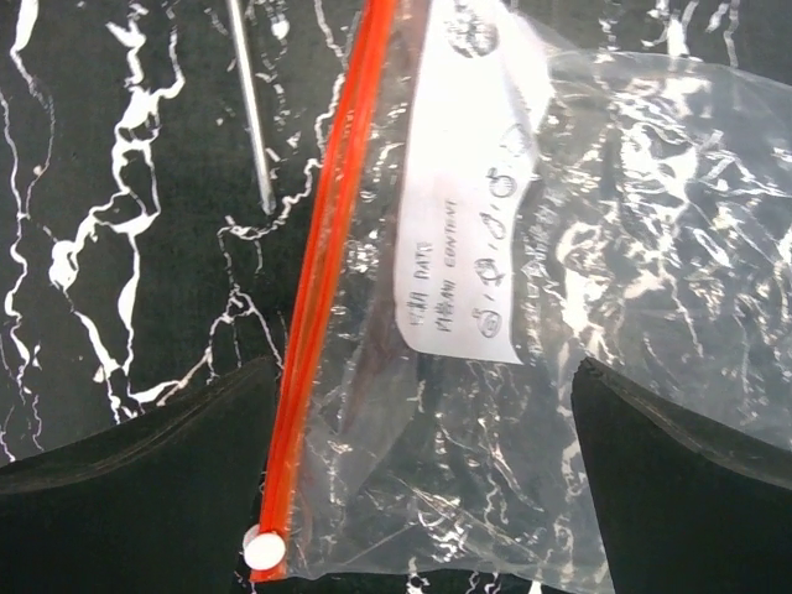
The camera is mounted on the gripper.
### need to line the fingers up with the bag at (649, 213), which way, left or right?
right

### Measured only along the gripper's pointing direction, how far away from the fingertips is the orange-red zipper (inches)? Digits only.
3.9

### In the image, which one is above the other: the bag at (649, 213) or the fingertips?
the bag at (649, 213)

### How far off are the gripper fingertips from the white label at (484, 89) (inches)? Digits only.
4.0

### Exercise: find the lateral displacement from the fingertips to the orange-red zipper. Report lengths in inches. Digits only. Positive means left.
+1.1

